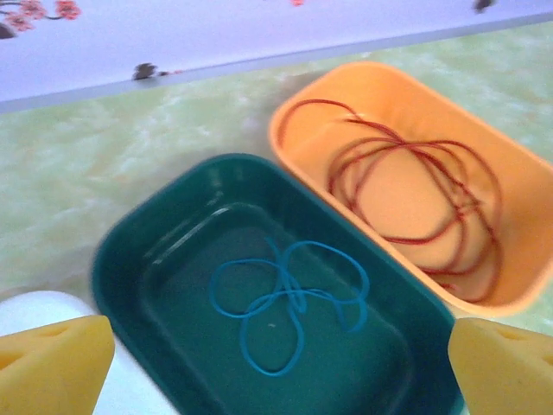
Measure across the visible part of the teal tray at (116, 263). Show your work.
True span ≈ 22.0 cm
Edges: (92, 284), (420, 284)
Apparent span = 420 - 92 = 328 px
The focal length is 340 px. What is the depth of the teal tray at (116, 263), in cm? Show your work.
Distance = focal length × true span / apparent span = 340 × 22.0 / 328 = 22.8 cm
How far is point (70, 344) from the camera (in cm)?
7.6
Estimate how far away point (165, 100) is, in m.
0.396
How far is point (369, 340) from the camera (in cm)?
26.9
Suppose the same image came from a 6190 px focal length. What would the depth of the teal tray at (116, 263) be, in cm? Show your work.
Distance = focal length × true span / apparent span = 6190 × 22.0 / 328 = 415.2 cm
